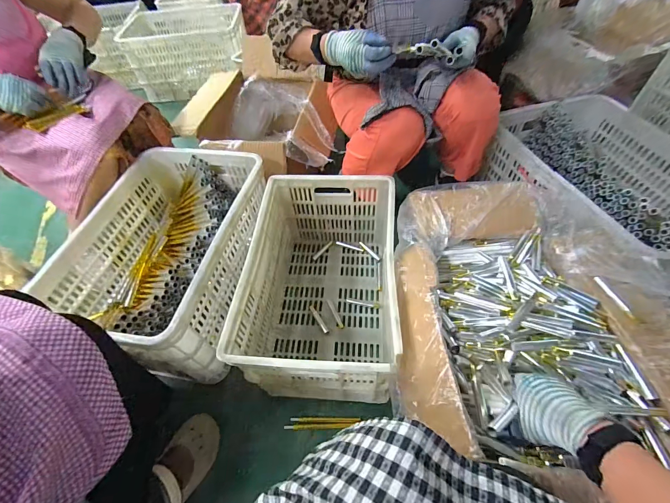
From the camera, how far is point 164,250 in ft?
2.976

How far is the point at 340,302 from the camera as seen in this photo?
847mm

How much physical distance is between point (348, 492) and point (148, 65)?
171.1 centimetres

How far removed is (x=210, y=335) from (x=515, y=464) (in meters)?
0.578

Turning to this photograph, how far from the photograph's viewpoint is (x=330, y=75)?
892 mm

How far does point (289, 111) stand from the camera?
1159 mm

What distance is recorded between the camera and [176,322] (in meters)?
0.566

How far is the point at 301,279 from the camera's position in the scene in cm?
89.7

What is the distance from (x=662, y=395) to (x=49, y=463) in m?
0.782

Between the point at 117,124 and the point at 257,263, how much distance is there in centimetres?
51.3

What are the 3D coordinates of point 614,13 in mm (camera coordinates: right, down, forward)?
(930, -793, 1060)

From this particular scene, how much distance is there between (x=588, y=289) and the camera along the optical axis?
1.778ft

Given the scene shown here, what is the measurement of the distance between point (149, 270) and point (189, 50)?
1.022 m

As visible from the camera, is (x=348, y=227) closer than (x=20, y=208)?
Yes

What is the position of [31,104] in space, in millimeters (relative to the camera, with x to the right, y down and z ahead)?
(-693, -335, 726)

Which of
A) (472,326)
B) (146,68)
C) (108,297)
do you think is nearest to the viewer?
(472,326)

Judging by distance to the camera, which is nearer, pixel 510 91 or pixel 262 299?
pixel 262 299

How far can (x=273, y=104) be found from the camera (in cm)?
112.0

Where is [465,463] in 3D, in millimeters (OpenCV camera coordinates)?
(126, 205, 308)

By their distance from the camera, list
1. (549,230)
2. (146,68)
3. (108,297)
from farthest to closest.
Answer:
(146,68) → (108,297) → (549,230)

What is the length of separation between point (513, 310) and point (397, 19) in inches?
25.73

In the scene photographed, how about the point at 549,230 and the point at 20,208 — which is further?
the point at 20,208

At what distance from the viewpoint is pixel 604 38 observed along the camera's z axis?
3.639 feet
